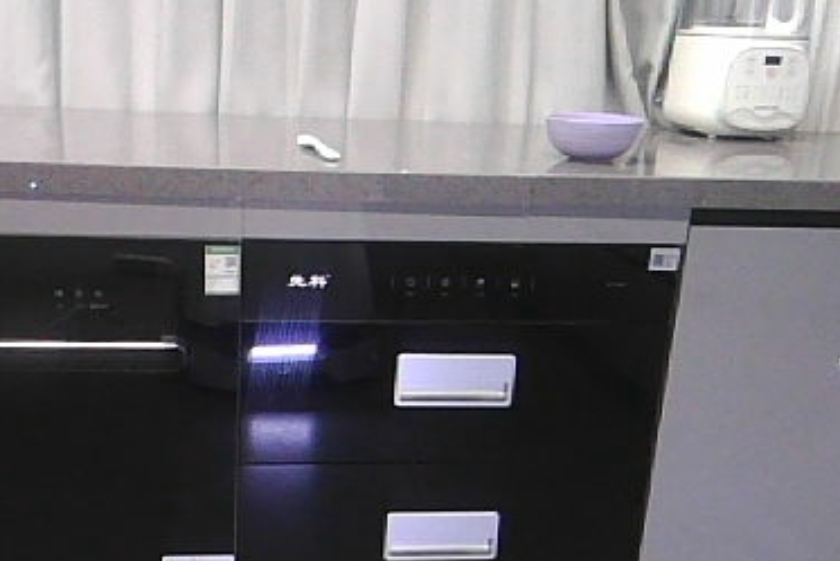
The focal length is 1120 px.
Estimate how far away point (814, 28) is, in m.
2.010
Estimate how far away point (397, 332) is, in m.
1.483
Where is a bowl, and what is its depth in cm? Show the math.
Position in the image: (593, 136)
Opposite edges: (548, 136), (638, 136)
Size in pixels = 638 - 548 = 90 px
Actual size ~ 11.8 cm
Distance from the camera = focal length * actual size / size in pixels = 1120 * 11.8 / 90 = 146.8 cm
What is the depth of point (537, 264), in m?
1.472
